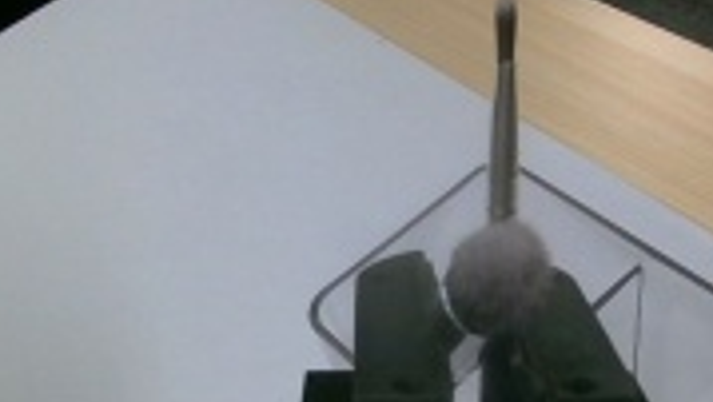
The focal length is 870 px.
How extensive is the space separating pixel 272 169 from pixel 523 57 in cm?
13.5

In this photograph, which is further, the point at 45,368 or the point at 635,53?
the point at 635,53

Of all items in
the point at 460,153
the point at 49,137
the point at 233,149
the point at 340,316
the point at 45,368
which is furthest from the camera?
the point at 49,137

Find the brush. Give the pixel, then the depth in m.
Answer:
(503, 137), 0.191 m

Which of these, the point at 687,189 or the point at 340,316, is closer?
the point at 340,316

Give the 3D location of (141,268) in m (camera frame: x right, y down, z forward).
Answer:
(-0.085, 0.027, 0.345)

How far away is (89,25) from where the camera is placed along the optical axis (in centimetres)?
47.6

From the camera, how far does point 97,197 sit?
37.9 centimetres

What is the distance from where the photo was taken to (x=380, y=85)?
388 mm

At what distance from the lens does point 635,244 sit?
0.18 meters

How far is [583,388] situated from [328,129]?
0.994ft

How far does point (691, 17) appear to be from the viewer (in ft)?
4.58

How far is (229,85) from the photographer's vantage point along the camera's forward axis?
412 mm

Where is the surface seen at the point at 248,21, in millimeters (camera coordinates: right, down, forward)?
(-53, -89, 443)

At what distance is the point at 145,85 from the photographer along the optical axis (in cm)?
42.7

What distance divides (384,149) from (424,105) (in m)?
0.03

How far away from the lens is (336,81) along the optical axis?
39.6 centimetres

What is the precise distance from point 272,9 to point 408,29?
0.226 feet
